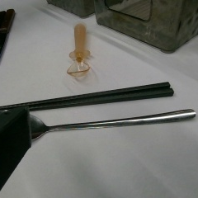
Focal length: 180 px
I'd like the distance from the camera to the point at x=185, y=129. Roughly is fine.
From the viewpoint of this photo, the point at x=185, y=129 is 15 cm away.
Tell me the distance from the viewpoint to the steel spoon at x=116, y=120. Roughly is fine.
The distance from the camera to the steel spoon at x=116, y=120 is 17 cm.
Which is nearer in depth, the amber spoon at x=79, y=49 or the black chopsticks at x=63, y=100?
Of the amber spoon at x=79, y=49 and the black chopsticks at x=63, y=100, the shallower in depth is the black chopsticks.
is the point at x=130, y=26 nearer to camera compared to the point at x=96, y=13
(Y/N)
Y
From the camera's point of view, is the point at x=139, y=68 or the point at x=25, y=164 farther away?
For the point at x=25, y=164 versus the point at x=139, y=68, the deeper object is the point at x=139, y=68.
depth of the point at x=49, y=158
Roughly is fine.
Looking through the camera, the point at x=49, y=158 is about 15 cm away.
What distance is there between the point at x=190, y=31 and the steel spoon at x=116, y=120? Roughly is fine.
The actual distance between the point at x=190, y=31 and the steel spoon at x=116, y=120 is close to 15 cm.
